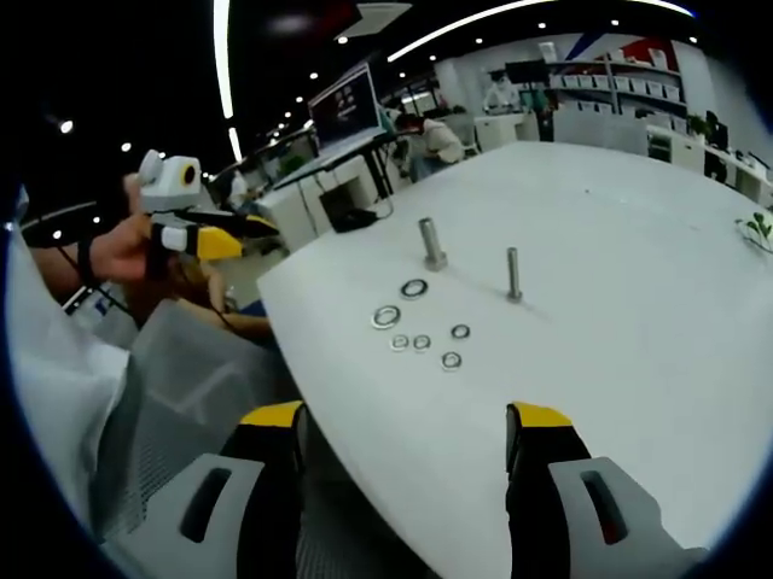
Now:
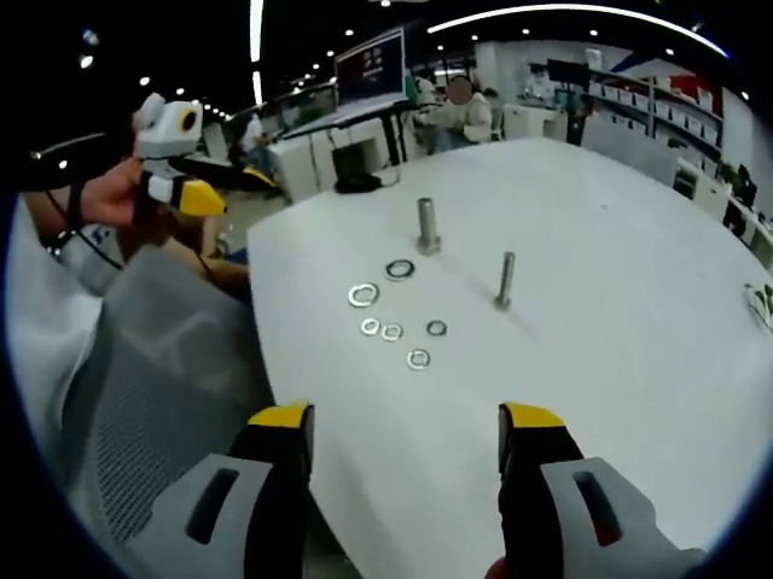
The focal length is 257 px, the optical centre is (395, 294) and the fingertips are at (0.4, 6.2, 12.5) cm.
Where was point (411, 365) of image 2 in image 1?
[444, 368]
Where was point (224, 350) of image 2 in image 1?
[253, 400]
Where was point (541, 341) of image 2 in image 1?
[558, 323]
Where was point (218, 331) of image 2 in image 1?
[244, 382]
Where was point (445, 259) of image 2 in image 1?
[453, 271]
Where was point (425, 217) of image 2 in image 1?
[428, 236]
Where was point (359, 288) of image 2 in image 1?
[379, 313]
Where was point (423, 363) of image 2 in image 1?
[455, 364]
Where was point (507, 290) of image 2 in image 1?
[517, 283]
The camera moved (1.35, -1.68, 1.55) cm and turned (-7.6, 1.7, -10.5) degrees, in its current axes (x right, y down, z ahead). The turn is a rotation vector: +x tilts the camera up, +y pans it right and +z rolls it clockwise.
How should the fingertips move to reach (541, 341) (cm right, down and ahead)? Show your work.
Same point in image 1: (558, 323)
Lens distortion: too large to triangulate
Estimated depth: about 20.0 cm
Right of the camera: about 13.0 cm
Down from the camera: about 4.2 cm
From the fingertips = (right, down, depth) - fingertips = (13.0, 4.2, 20.0) - (0.4, 6.2, 12.5) = (12.6, -2.0, 7.5) cm
Between the fingers? no
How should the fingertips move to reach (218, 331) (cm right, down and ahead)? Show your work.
Same point in image 1: (244, 382)
Lens distortion: too large to triangulate
Estimated depth: about 25.1 cm
Right of the camera: about -21.2 cm
Down from the camera: about 4.4 cm
From the fingertips = (right, down, depth) - fingertips = (-21.2, 4.4, 25.1) - (0.4, 6.2, 12.5) = (-21.6, -1.8, 12.6) cm
Between the fingers? no
